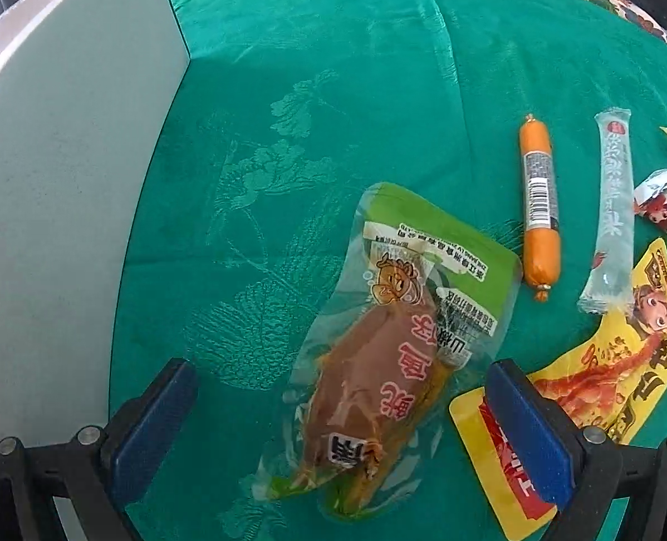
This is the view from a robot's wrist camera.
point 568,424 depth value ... 2.6 inches
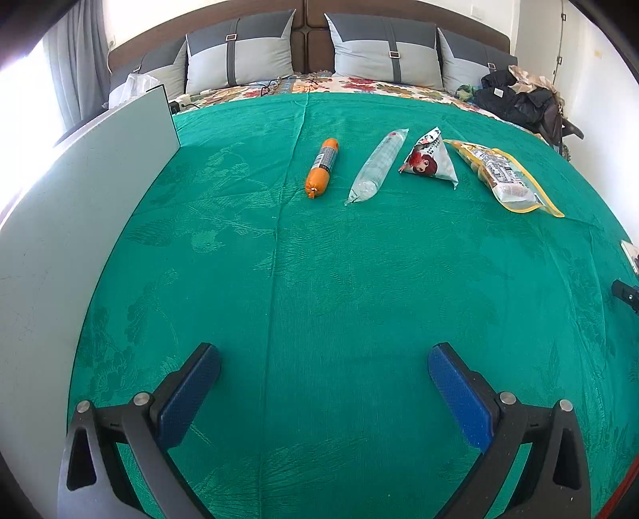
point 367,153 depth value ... 8.9 inches
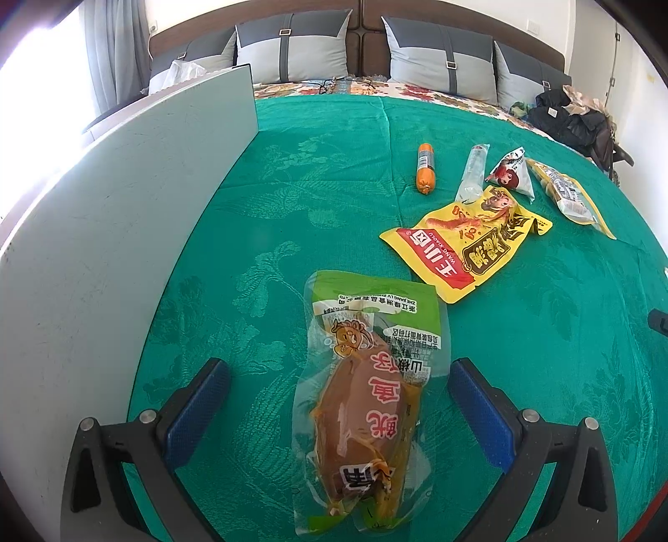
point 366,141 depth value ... 10.0 inches
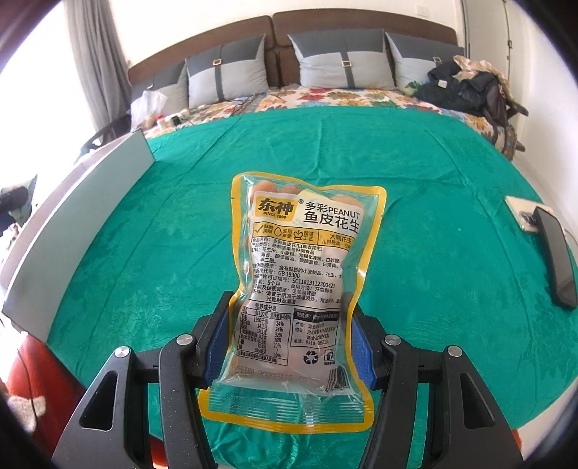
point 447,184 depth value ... 9.8 inches
